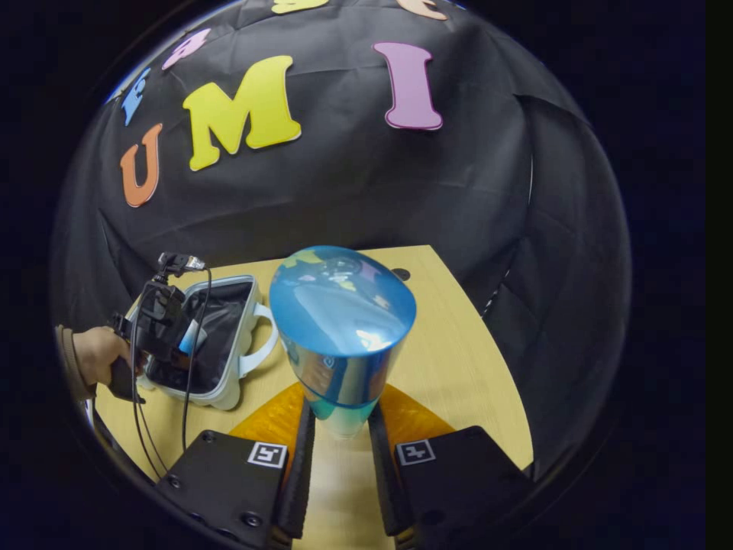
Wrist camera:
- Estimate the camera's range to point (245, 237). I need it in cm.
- approximately 65.7 centimeters
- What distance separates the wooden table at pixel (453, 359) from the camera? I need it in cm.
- approximately 38.6 centimeters
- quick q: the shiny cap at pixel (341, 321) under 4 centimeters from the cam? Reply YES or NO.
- NO
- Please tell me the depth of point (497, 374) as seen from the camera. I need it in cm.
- approximately 34.7 centimeters
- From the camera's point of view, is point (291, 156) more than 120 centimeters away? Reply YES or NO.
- NO
